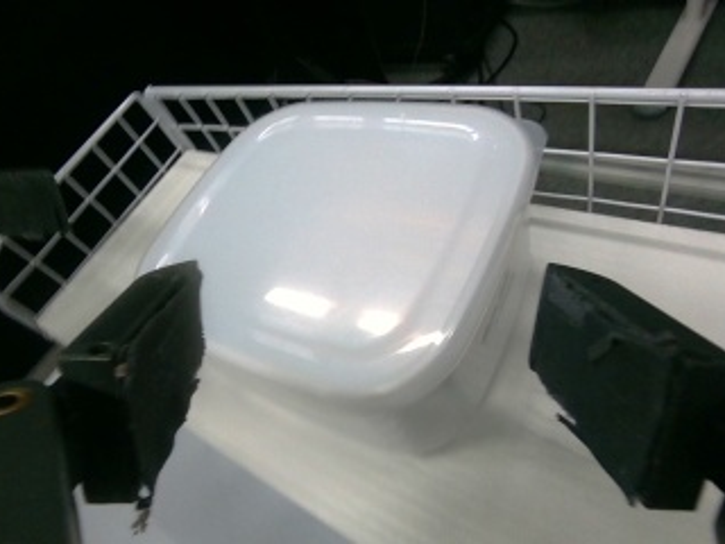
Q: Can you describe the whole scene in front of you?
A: A translucent white plastic container with a rounded lid sits on a pale surface, between the dark, worn jaws of my gripper. White wire mesh borders the surface at the back and left, and overhead light reflects off the lid. Beyond the mesh it is mostly dark, with a grey floor and some cables partly visible.
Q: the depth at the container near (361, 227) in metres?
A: 0.18 m
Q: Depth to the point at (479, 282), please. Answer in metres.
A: 0.15 m
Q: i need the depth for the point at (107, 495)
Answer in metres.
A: 0.07 m
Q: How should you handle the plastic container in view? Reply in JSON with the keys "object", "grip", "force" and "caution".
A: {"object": "whitish lidded plastic container", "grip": "close the jaws on opposite sides of the body, below the lid", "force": "gentle but firm", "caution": "keep it level, since the lid may come loose and the contents are not visible"}
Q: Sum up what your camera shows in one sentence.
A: My open gripper is positioned around a lidded, whitish plastic container resting on a pale surface edged with white wire mesh.
